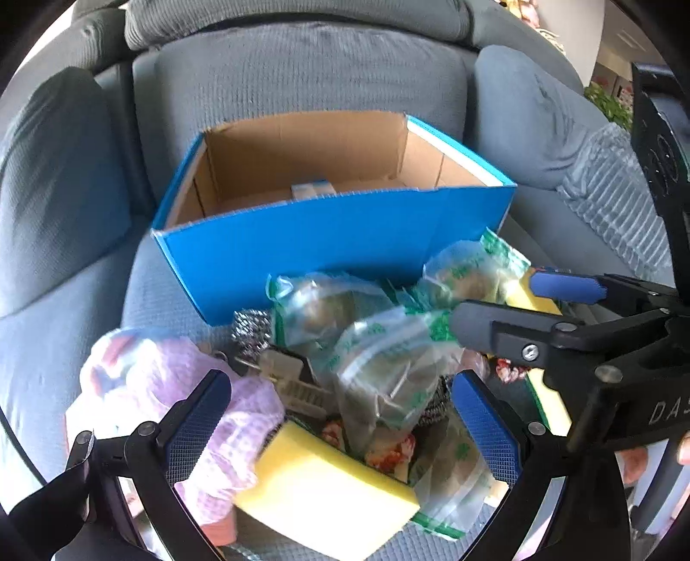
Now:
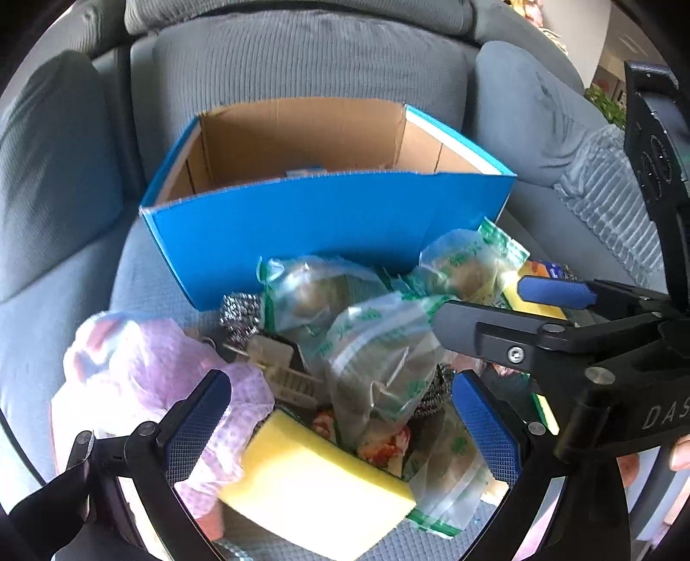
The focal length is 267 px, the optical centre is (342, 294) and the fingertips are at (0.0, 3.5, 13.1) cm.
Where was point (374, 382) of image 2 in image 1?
[379, 394]
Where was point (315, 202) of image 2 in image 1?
[320, 222]
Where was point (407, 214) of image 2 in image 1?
[410, 229]
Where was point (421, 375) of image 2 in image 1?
[423, 387]
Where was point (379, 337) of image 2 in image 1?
[384, 351]
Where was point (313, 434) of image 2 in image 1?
[322, 443]
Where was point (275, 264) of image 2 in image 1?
[283, 281]
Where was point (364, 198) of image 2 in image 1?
[367, 217]
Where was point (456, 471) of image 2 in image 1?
[459, 475]
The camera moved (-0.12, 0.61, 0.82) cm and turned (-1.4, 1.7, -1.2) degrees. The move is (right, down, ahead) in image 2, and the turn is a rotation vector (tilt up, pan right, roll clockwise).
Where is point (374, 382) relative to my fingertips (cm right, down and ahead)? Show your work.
Same point in image 1: (379, 394)
Lens distortion: small
Corrected for the turn = (379, 394) rotated by (1.4, -1.7, 1.2) degrees = (369, 387)
Parallax in x = 369 - 374 = -5 px, too small to triangulate
Depth by eye ≈ 12.5 cm
Right of the camera ≈ 1.6 cm
Down from the camera ≈ 4.3 cm
Offset = (right, down, depth) - fingertips = (1.6, 4.3, 12.5) - (0.0, 3.5, 13.1) = (1.6, 0.8, -0.6) cm
Between the fingers? yes
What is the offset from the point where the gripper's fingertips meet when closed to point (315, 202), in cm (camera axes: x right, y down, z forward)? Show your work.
Same point in image 1: (320, 222)
Lens distortion: too large to triangulate
Depth by eye ≈ 16.3 cm
Right of the camera ≈ -1.7 cm
Down from the camera ≈ -5.9 cm
Offset = (right, down, depth) - fingertips = (-1.7, -5.9, 16.3) - (0.0, 3.5, 13.1) = (-1.7, -9.4, 3.2) cm
Between the fingers? no
